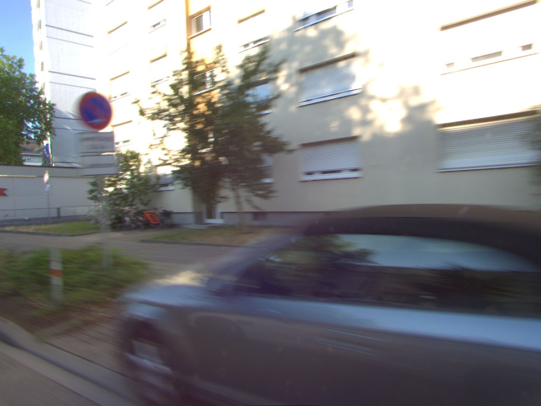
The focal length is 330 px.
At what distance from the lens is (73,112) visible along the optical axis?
5.22 metres

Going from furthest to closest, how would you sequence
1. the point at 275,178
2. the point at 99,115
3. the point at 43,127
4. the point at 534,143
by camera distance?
the point at 43,127, the point at 275,178, the point at 534,143, the point at 99,115

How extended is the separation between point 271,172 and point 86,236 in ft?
27.1

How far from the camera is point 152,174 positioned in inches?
742

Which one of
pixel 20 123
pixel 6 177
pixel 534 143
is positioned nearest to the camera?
pixel 534 143

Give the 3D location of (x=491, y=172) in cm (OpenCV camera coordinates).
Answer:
(617, -83, 906)

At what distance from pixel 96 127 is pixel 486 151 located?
970 cm

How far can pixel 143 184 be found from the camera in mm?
17901

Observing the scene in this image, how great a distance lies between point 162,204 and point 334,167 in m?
10.5

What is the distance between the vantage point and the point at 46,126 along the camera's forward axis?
39.0 meters

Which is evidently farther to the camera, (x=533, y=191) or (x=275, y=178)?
(x=275, y=178)

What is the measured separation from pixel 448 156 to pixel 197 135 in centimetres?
781

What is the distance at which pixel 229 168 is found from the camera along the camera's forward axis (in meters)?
11.0

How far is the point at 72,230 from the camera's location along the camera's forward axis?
626 inches

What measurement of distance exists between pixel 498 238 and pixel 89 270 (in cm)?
572

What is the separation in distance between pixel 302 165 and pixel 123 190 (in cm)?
1074

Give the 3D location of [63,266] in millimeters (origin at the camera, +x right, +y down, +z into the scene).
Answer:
(-3500, 1034, 5733)

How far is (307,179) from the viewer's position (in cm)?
1297

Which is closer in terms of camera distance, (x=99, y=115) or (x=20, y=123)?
(x=99, y=115)

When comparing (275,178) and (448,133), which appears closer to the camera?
(448,133)

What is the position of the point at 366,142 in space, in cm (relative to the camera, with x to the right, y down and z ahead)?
(328, -196, 1121)

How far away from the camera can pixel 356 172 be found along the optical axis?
460 inches

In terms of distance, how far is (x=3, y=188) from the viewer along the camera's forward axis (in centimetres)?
2624
